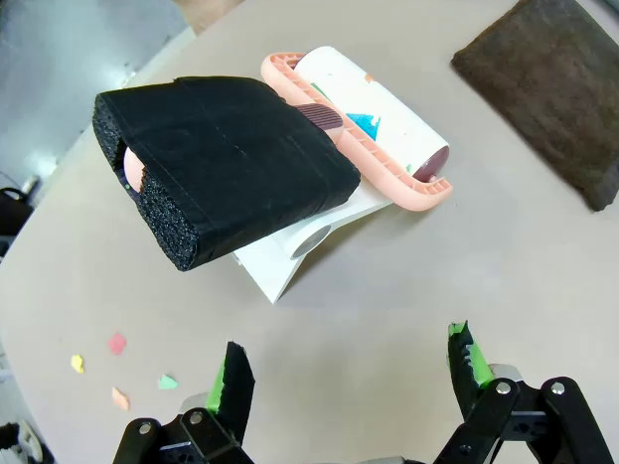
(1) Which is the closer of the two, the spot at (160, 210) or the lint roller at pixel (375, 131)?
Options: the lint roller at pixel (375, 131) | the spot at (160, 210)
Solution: the spot at (160, 210)
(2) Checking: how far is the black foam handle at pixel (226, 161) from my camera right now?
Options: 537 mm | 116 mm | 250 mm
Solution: 116 mm
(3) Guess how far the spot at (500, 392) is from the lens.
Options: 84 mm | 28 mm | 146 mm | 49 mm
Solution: 84 mm
